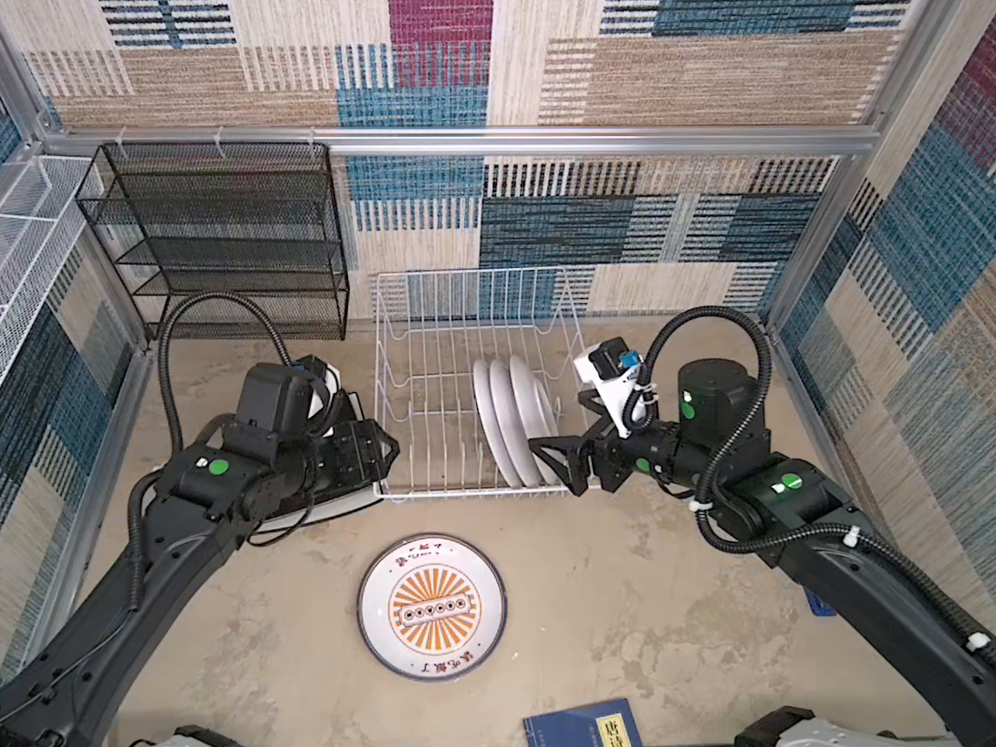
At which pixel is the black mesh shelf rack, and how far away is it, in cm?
(210, 241), 111.7 cm
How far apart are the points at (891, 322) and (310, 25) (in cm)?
90.3
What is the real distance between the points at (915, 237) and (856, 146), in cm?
16.4
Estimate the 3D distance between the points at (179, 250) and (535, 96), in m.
0.635
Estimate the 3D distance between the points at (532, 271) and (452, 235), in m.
0.158
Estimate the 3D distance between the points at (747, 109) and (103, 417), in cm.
113.3
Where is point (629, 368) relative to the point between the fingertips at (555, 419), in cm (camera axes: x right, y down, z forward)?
5.0, -5.5, -11.5
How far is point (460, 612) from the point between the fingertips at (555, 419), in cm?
31.3
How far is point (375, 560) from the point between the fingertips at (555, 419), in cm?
34.7
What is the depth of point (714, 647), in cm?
86.2
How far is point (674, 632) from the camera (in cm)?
87.2
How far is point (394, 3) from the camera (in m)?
0.827
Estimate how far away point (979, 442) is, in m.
0.809
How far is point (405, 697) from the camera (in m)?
0.820
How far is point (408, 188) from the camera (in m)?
1.051
